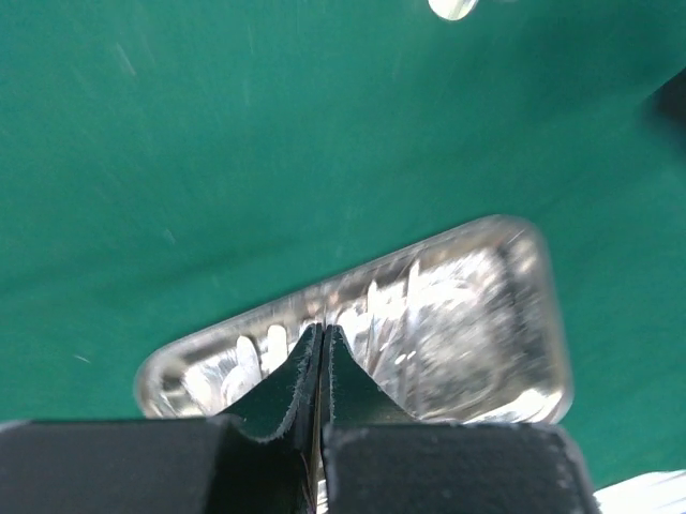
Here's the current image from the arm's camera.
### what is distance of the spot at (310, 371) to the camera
9.9 cm.

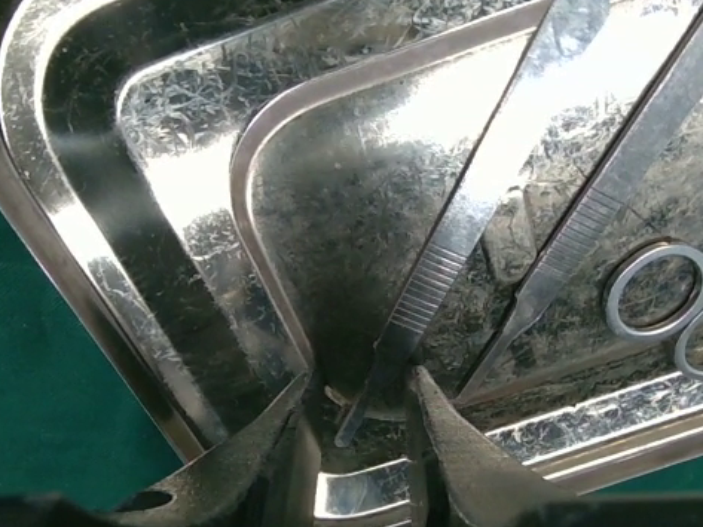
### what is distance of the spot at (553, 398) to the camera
15.7 cm.

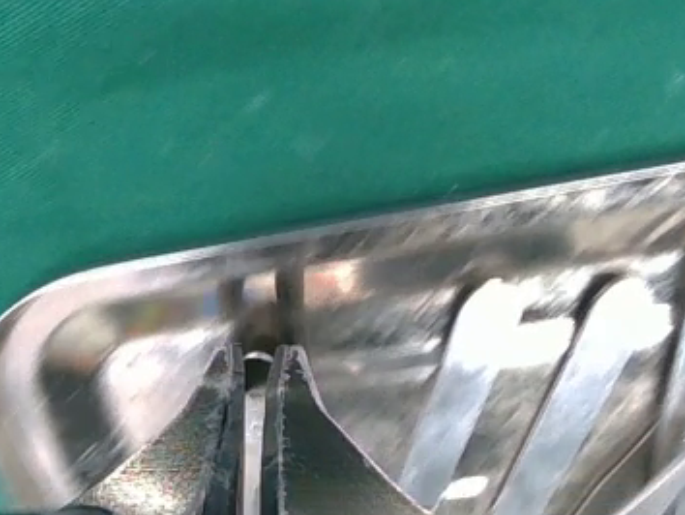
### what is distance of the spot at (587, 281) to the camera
14.3 cm.

